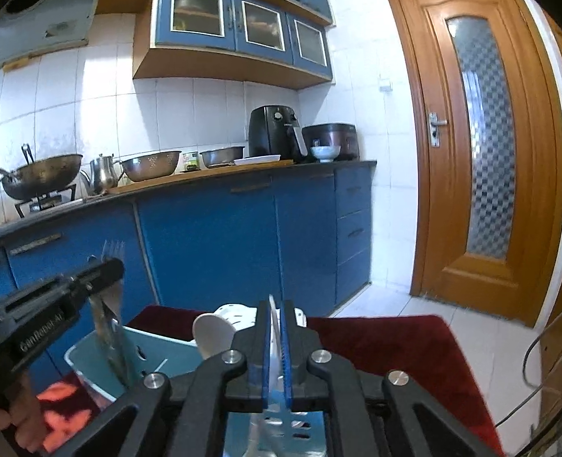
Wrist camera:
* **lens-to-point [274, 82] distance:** 138 centimeters
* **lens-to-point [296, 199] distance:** 97 centimeters
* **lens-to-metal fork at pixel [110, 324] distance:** 16 centimeters
